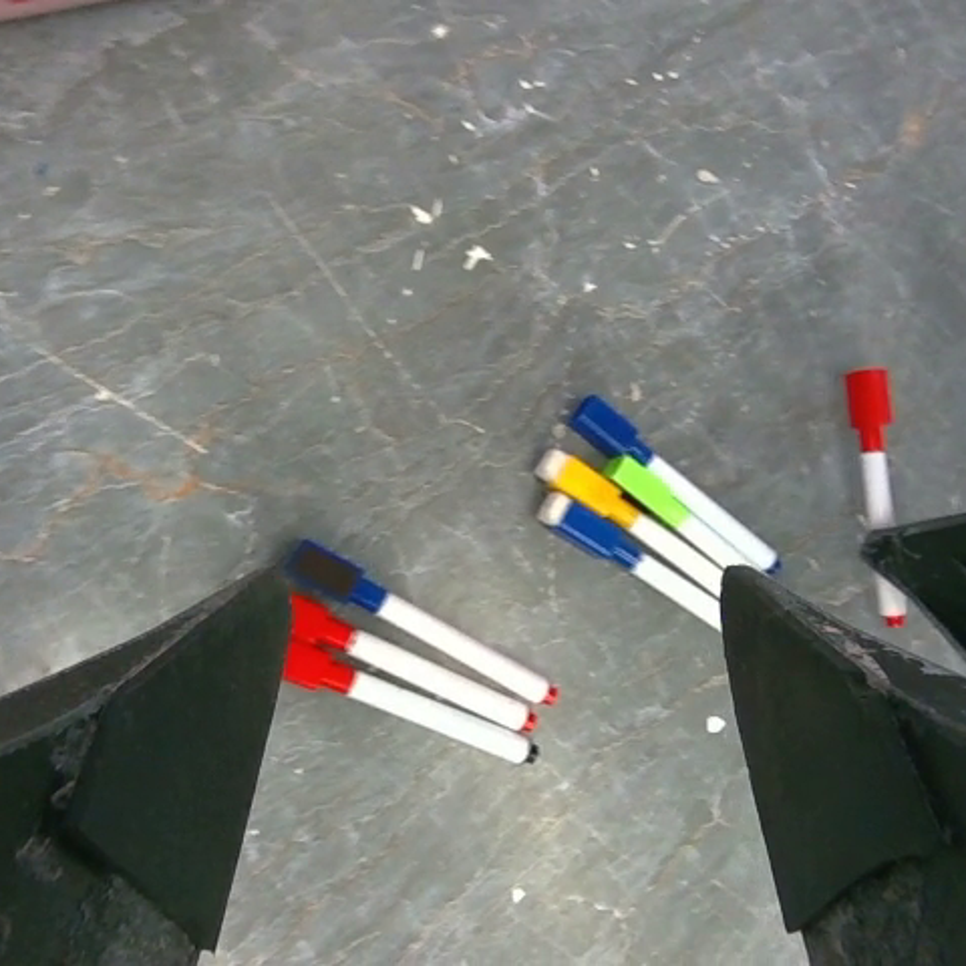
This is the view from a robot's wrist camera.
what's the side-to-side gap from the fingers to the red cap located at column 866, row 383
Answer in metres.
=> 0.151 right
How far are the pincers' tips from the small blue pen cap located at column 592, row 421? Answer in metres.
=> 0.151
